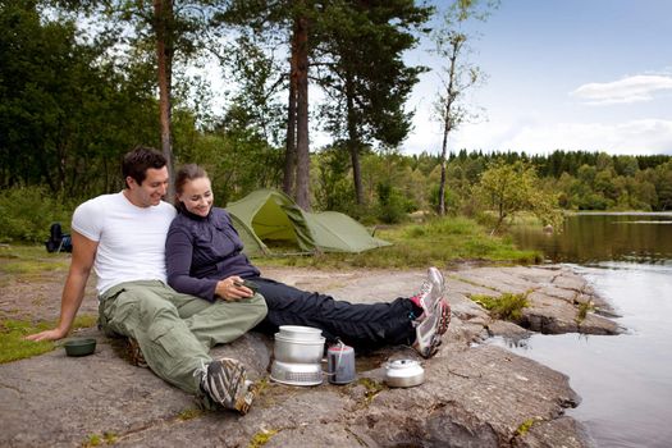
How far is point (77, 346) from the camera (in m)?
3.46
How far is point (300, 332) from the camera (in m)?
3.47
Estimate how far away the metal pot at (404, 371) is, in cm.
346.9
